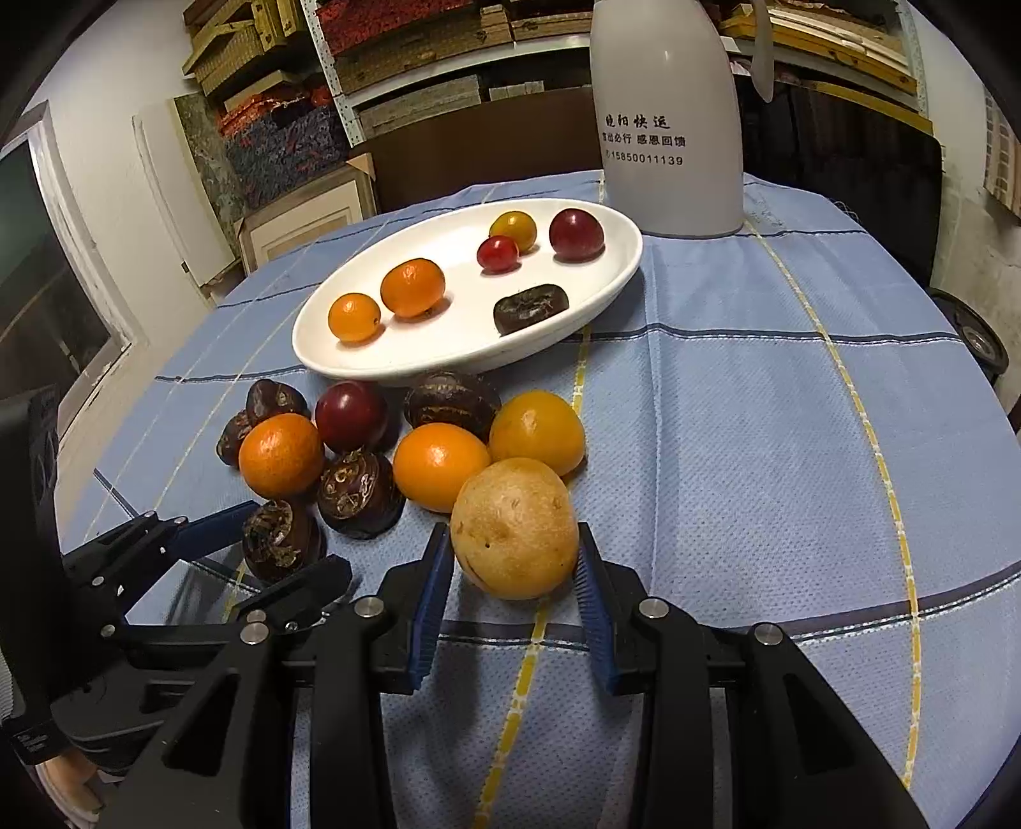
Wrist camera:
Toward the tan round fruit at (512, 519), the white plate at (462, 338) must move in the image in this vertical direction: down.
toward the tan round fruit at (512, 519), the camera-relative depth direction for the white plate at (462, 338): closer
